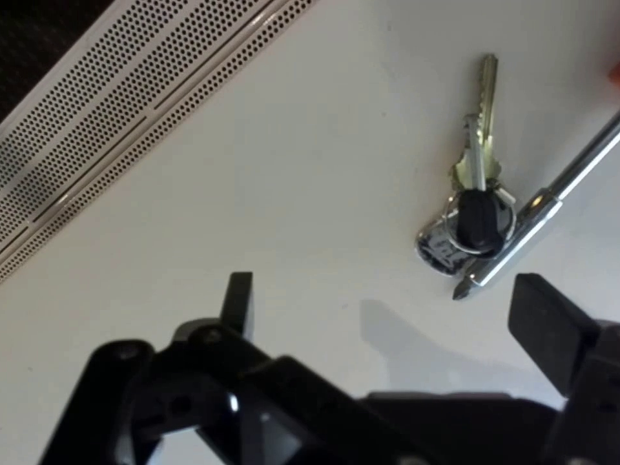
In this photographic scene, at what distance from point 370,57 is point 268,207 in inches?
3.05

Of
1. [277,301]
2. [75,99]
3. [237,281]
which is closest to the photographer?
[237,281]

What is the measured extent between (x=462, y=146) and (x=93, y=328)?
8.09 inches

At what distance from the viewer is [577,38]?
18.1cm

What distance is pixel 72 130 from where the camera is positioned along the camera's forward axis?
0.37m

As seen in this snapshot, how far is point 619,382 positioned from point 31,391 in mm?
292

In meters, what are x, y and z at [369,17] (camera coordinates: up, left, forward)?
(0.082, -0.023, 0.183)

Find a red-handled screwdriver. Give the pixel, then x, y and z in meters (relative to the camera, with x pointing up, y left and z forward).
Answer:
[585, 166], at (0.027, -0.111, 0.195)

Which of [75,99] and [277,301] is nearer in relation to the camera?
[277,301]

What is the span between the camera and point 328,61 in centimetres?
19.0

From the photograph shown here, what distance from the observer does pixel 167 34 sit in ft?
1.10

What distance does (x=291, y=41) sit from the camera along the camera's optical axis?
0.617 feet

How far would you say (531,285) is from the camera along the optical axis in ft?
0.49

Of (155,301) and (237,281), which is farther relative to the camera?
(155,301)

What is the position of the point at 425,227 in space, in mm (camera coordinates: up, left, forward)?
(2, -52, 215)

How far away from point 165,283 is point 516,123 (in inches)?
6.94

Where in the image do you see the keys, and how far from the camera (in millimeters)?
(473, 219), 198 millimeters

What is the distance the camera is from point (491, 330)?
0.23 m

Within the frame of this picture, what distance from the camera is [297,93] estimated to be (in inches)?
7.71
